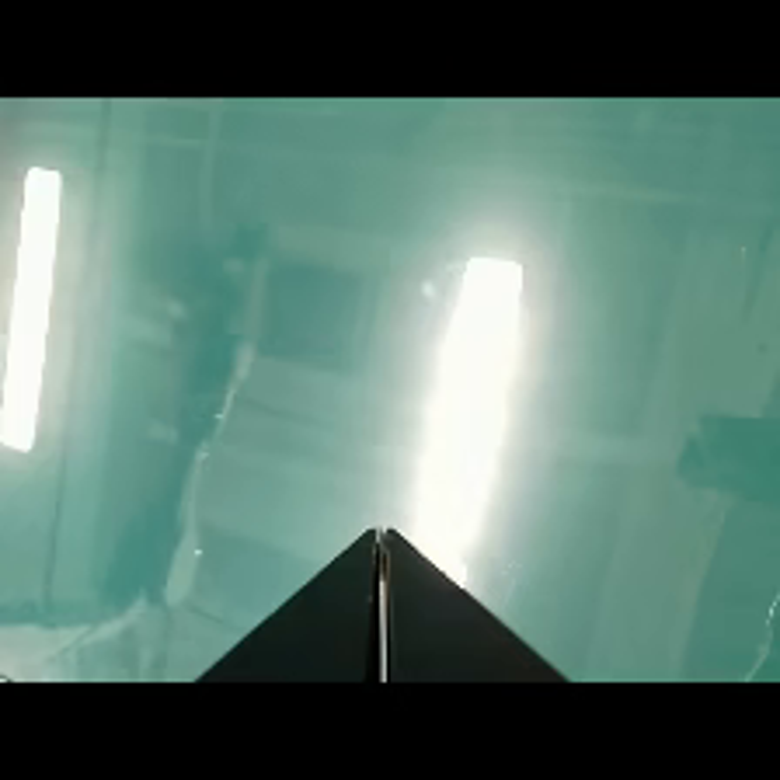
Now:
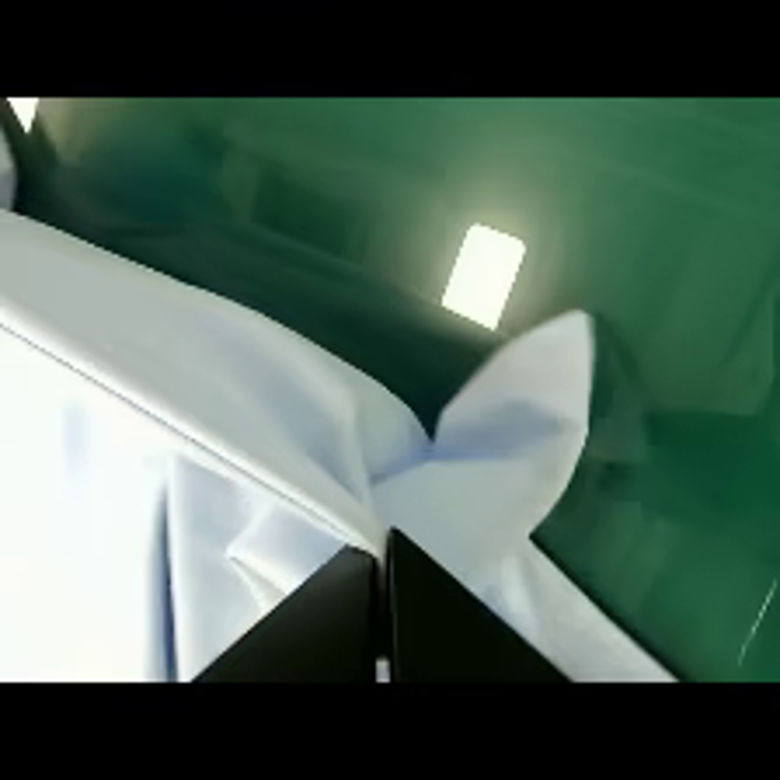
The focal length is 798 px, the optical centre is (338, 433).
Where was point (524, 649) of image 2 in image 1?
on the gripper
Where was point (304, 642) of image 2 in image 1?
on the gripper
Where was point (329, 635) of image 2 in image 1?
on the gripper
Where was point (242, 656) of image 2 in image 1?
on the gripper
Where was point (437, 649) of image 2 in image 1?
on the gripper
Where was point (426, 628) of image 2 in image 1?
on the gripper
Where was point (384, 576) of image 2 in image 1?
on the gripper
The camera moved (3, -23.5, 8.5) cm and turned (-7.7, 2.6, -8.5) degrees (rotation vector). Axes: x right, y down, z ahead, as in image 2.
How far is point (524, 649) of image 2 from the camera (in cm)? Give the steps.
Same point in image 1: it moves with the camera, so can't triangulate
Depth by eye ≈ 11.1 cm
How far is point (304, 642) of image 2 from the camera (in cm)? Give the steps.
Same point in image 1: it moves with the camera, so can't triangulate
Depth by eye ≈ 11.4 cm
